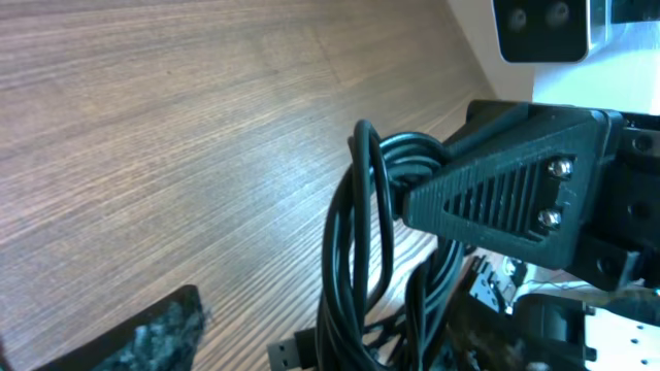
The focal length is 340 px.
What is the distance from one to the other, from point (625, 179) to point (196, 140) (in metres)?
0.315

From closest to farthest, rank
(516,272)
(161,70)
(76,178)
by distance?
(76,178) < (161,70) < (516,272)

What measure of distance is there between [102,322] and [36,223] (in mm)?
85

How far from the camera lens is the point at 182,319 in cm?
8.2

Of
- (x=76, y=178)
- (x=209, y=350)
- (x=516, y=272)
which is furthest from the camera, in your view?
(x=516, y=272)

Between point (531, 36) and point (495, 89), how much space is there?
2.385ft

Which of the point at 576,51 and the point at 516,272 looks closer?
the point at 576,51

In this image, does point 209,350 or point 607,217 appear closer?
point 607,217

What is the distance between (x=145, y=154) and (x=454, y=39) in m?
0.683

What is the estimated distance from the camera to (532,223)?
13.1 centimetres

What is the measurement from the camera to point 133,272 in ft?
0.867

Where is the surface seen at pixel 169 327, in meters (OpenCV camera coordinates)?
(-0.037, 0.032, 0.076)

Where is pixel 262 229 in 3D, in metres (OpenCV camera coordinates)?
(-0.069, 0.044, 0.341)

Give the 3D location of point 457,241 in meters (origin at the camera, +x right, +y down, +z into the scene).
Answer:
(0.051, 0.022, 0.133)

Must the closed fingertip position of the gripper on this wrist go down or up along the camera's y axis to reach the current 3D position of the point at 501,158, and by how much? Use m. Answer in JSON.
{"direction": "up", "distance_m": 0.044}

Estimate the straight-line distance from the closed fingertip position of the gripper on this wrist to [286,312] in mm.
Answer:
260

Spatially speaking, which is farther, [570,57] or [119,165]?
[119,165]

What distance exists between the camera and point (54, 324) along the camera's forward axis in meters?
0.228

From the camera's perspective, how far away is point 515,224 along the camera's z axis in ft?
0.427

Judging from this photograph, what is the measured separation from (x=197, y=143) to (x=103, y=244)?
0.119 metres

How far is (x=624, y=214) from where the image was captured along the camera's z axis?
0.129 metres

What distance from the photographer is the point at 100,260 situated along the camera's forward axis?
0.830 feet

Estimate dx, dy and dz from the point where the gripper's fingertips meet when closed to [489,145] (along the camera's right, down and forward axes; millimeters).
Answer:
(62, -49, 32)

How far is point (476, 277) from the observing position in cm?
51.2

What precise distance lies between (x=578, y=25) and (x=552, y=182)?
0.064 m

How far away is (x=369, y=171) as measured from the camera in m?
0.091

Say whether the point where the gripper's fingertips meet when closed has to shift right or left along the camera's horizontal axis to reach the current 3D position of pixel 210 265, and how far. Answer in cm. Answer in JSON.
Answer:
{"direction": "left", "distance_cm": 10.7}
